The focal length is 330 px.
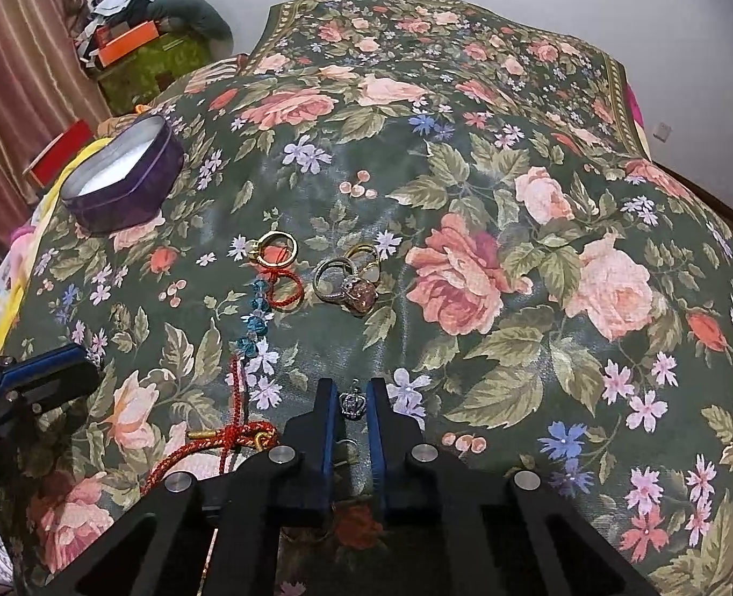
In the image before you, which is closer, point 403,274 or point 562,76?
point 403,274

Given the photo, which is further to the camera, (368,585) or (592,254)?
(592,254)

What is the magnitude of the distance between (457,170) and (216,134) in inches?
6.40

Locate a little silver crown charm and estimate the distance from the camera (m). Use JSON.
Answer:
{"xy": [353, 405], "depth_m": 0.117}

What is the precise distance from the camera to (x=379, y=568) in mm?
77

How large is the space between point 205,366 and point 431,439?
0.304 ft

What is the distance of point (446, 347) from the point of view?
0.124 meters

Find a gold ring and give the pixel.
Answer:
(278, 249)

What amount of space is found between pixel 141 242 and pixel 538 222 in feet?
0.707

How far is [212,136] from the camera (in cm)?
19.8

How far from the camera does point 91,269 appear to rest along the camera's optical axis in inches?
6.14

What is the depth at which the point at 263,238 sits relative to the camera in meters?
0.159

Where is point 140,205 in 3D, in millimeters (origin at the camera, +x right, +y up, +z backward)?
(-137, 58, -163)

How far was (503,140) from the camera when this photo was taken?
16.0 centimetres

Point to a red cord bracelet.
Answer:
(227, 440)

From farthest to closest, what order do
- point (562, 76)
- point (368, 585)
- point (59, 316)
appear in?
point (562, 76) → point (59, 316) → point (368, 585)

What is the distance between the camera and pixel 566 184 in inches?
5.90

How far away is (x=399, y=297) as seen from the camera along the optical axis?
0.139 meters

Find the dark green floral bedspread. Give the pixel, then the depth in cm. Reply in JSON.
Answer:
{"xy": [544, 330], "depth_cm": 10.9}

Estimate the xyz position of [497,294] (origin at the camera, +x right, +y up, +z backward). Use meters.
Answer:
(0.054, 0.002, -0.128)

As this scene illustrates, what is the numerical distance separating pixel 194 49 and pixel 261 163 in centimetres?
167.3
